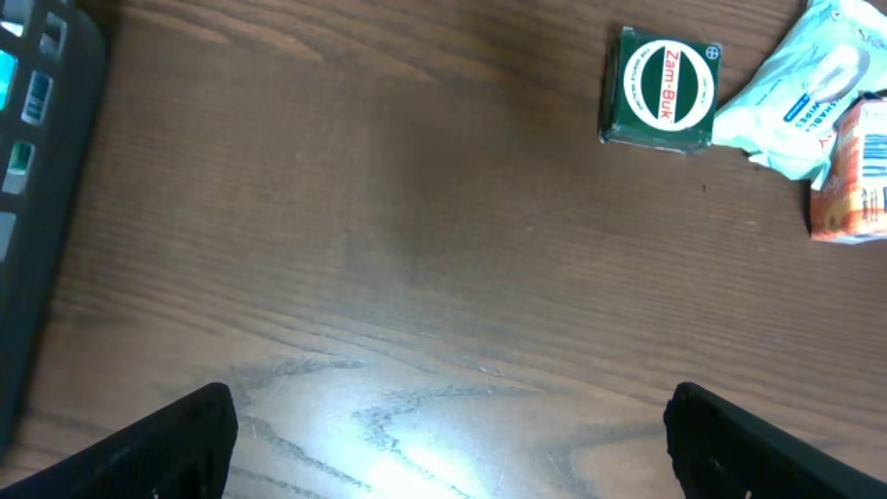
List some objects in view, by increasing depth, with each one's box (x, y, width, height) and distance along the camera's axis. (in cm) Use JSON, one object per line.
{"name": "dark plastic basket", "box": [0, 0, 107, 456], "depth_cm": 23.5}
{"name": "orange and white box", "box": [811, 100, 76, 144], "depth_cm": 25.5}
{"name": "light blue plastic packet", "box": [712, 0, 175, 190], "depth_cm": 26.3}
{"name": "green Zam-Buk box", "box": [599, 26, 122, 126], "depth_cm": 26.5}

